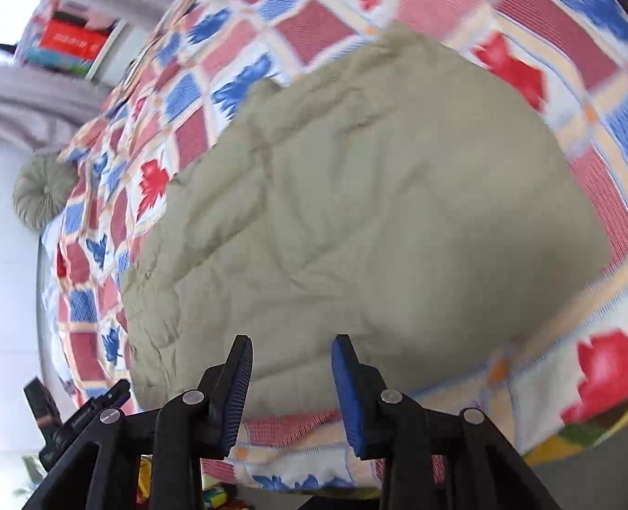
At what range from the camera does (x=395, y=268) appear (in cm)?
20.3

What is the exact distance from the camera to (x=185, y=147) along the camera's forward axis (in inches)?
18.74

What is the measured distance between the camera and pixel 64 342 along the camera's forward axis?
547 mm

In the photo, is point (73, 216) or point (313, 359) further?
point (73, 216)

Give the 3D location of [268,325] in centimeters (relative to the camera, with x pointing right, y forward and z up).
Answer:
(-4.2, 25.8, -6.5)

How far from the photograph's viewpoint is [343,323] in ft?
0.725

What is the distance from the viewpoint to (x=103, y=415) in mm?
56

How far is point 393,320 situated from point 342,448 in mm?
102

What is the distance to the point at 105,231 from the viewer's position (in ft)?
2.041

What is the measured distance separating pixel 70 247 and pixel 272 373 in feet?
2.640

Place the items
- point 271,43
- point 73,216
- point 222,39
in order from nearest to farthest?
1. point 271,43
2. point 222,39
3. point 73,216

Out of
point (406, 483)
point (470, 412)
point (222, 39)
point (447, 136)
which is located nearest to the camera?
point (406, 483)

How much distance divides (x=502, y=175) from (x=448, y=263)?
0.255 feet

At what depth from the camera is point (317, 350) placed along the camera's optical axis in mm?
224

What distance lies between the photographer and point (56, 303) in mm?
616

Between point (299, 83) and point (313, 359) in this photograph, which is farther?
point (299, 83)

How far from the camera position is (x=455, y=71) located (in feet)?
0.617

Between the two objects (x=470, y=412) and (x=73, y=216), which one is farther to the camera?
(x=73, y=216)

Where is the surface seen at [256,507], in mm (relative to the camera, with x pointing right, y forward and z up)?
(-237, 899, -1160)

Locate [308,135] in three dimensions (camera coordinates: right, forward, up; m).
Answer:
(-0.004, 0.278, 0.125)

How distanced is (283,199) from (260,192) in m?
0.034

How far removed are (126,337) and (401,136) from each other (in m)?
0.642

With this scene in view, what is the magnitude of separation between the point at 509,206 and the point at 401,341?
123mm
